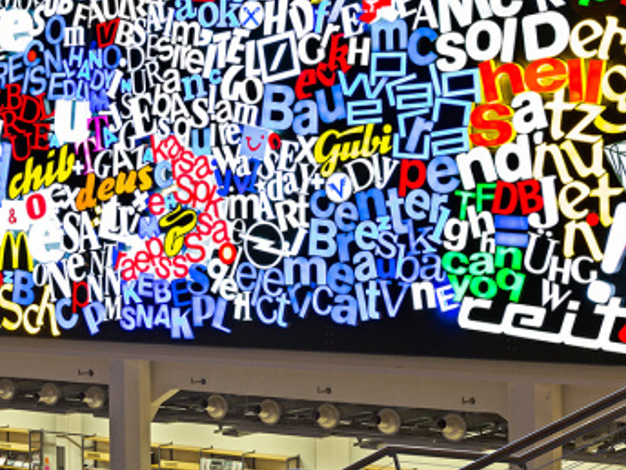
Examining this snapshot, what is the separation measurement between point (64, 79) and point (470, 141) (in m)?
4.59

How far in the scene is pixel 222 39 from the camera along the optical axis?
1249cm

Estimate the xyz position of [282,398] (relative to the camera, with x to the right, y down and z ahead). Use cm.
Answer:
(-29, 159, 1279)

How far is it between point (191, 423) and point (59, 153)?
330 centimetres

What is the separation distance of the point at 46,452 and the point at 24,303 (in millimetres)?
3143

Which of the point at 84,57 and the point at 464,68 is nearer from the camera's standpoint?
the point at 464,68

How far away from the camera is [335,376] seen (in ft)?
40.1

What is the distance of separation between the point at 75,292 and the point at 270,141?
285 cm

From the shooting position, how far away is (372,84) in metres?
11.7

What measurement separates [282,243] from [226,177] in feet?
2.89

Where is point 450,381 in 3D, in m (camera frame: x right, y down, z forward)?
(1.21, 1.30, 11.73)

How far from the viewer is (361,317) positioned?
1176cm

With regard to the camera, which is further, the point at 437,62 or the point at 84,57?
the point at 84,57

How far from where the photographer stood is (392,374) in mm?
11878

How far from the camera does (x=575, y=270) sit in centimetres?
1077

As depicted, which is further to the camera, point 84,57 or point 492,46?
point 84,57

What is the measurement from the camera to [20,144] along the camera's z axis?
13729mm

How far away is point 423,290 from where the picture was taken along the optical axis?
1143 centimetres

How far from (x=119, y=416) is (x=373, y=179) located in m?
3.82

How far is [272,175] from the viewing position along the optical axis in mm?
12145

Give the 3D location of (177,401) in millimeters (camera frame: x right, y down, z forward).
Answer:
(-1477, 1815, 14250)
